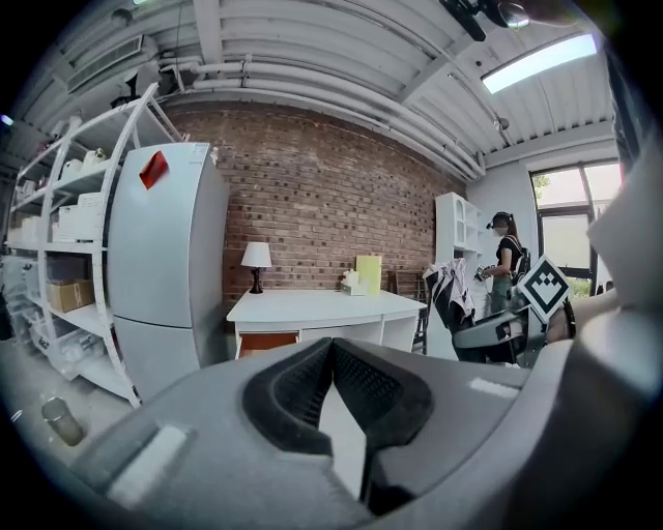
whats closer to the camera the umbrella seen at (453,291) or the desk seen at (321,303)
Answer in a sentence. The nearer one is the umbrella.
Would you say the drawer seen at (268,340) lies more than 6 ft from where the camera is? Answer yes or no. no
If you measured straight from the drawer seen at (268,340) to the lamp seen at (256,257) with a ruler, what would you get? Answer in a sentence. It comes to 1.7 ft.
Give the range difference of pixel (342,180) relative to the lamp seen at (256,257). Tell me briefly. 1.3 ft more distance.
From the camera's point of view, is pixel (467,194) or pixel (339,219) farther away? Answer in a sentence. It's pixel (467,194).
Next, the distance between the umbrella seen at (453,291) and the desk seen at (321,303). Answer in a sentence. My estimate is 2.7 ft.
